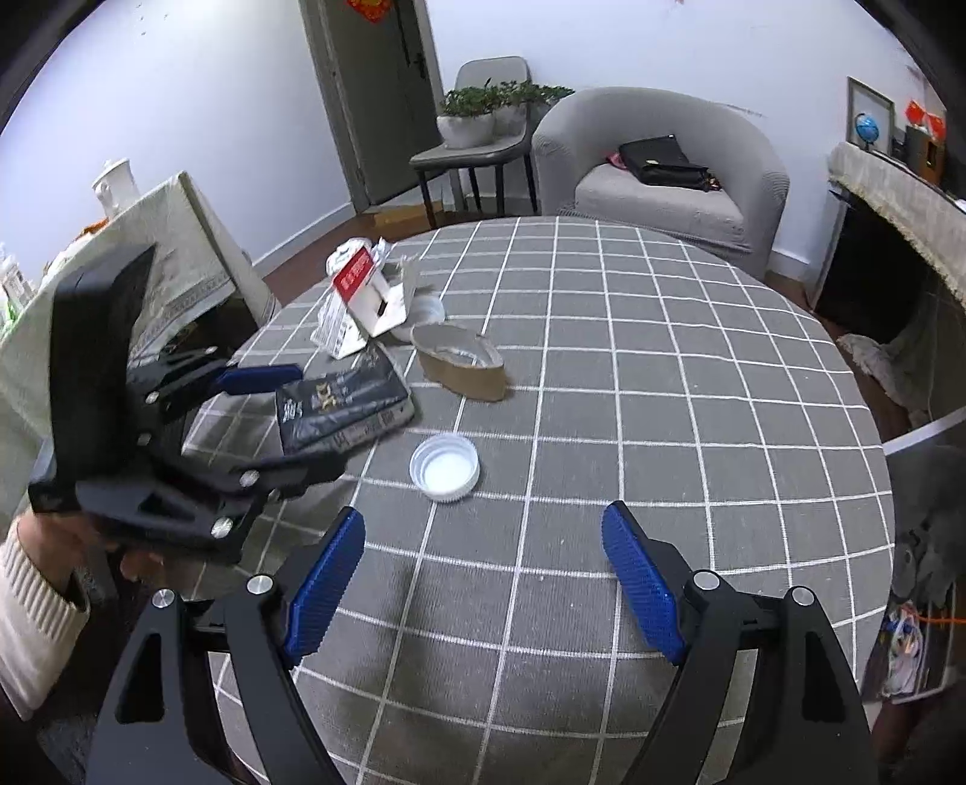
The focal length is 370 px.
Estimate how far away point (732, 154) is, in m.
0.721
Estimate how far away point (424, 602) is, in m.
0.132
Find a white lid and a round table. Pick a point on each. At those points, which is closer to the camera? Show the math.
White lid: pixel (445, 467), depth ≈ 17.1 cm
Round table: pixel (665, 363), depth ≈ 19.7 cm
Depths: 17.1 < 19.7
Answer: white lid
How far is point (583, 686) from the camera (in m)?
0.101
